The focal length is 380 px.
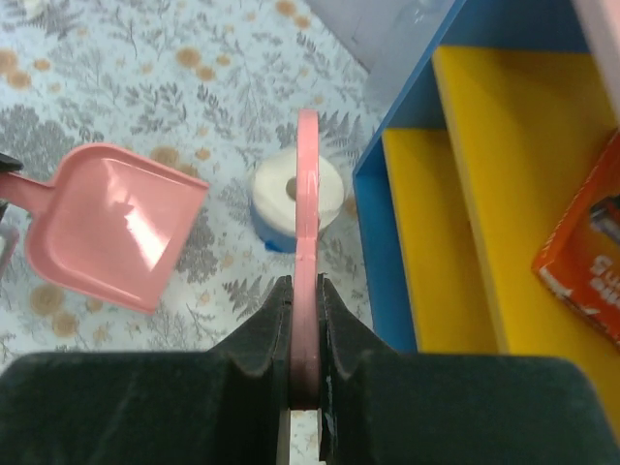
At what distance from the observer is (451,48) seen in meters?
0.334

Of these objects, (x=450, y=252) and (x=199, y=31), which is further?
(x=199, y=31)

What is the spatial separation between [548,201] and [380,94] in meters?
0.385

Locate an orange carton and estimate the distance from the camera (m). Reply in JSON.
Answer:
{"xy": [591, 252], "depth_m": 0.271}

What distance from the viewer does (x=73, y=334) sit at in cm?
46.4

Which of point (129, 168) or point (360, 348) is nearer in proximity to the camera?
point (360, 348)

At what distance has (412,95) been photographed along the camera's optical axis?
39.7 cm

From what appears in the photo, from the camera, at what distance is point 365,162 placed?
0.538 m

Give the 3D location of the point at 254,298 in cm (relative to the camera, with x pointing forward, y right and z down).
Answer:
(51.4, -7.6, 8.4)

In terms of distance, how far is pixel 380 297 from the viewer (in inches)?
21.06

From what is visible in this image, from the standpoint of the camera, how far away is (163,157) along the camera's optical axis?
0.551 meters

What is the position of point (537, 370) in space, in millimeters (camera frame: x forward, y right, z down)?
(34, 20, 12)

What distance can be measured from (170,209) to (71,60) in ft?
1.284

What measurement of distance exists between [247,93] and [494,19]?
39.3 centimetres

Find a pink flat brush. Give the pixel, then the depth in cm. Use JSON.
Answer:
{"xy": [307, 184], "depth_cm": 16.2}

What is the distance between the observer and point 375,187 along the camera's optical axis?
581 millimetres

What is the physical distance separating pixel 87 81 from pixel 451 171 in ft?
1.765

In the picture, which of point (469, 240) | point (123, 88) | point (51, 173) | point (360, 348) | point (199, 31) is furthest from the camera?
point (199, 31)

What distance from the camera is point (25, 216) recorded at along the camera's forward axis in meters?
0.496
